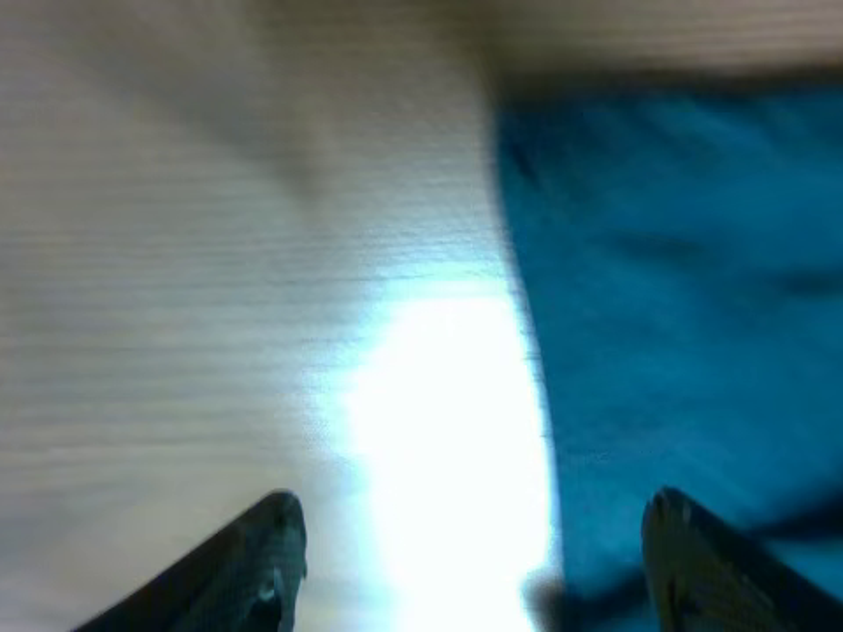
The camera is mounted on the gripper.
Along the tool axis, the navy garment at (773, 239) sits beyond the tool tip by 0.09 metres.
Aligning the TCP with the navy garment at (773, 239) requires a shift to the right.
